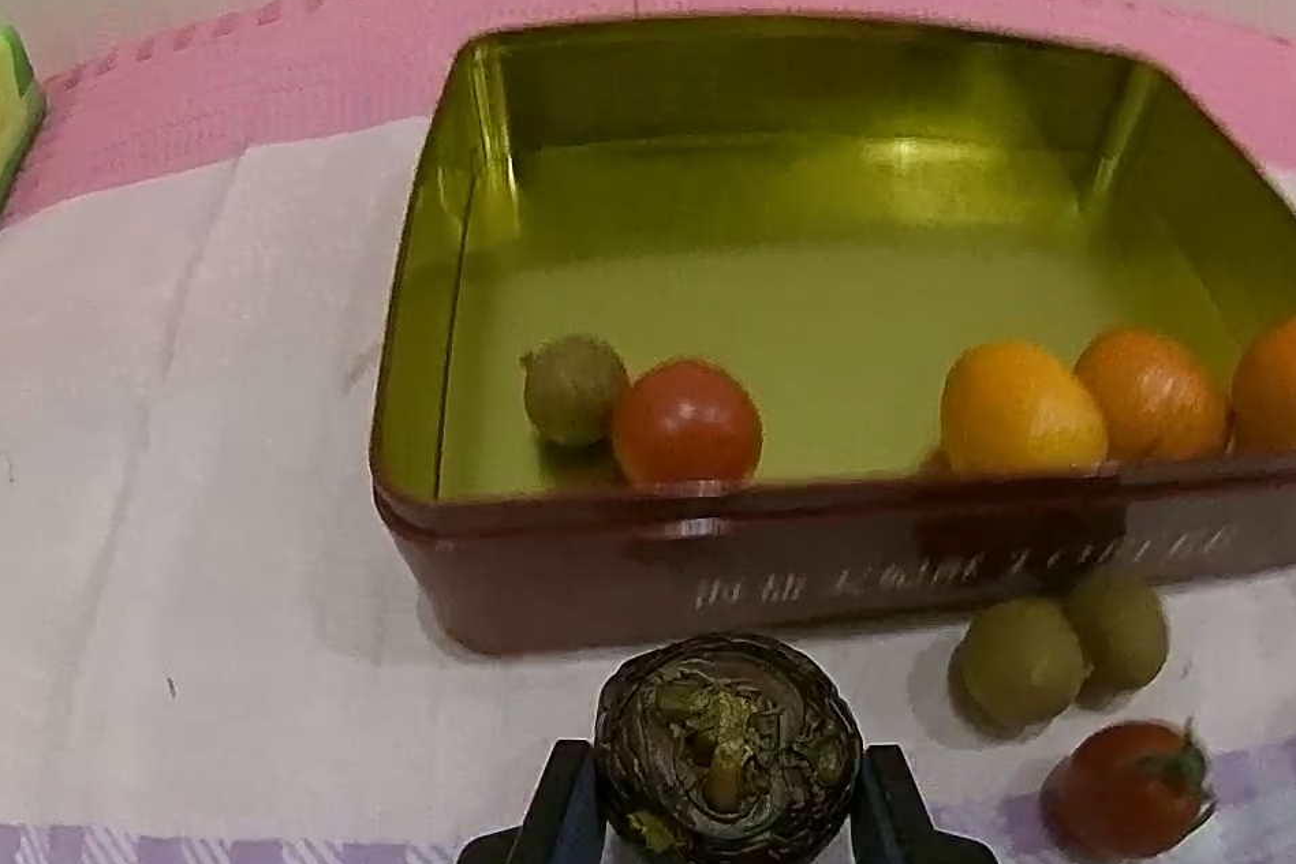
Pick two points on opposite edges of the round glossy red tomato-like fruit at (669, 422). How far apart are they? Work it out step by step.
Physical size ≈ 3.0 cm
Edge pixels: (611, 424), (759, 419)
Apparent size = √((759 - 611)² + (424 - 419)²) = 148 px
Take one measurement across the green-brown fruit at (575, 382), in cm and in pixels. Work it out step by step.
Physical size ≈ 2.5 cm
Edge pixels: (574, 336), (578, 446)
Apparent size = √((578 - 574)² + (446 - 336)²) = 110 px
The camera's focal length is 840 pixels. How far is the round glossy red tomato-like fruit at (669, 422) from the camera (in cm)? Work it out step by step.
Depth = focal length × physical size / apparent size = 840 × 3.0 / 148 = 17.0 cm
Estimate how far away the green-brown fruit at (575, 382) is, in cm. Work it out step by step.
Depth = focal length × physical size / apparent size = 840 × 2.5 / 110 = 19.1 cm
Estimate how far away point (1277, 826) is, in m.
0.153
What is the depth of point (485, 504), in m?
0.129
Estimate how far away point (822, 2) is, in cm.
33.0
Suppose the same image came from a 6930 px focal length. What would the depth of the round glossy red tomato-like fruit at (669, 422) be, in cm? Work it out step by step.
Depth = focal length × physical size / apparent size = 6930 × 3.0 / 148 = 140.5 cm
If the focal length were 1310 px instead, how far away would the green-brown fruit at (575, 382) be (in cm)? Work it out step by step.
Depth = focal length × physical size / apparent size = 1310 × 2.5 / 110 = 29.8 cm
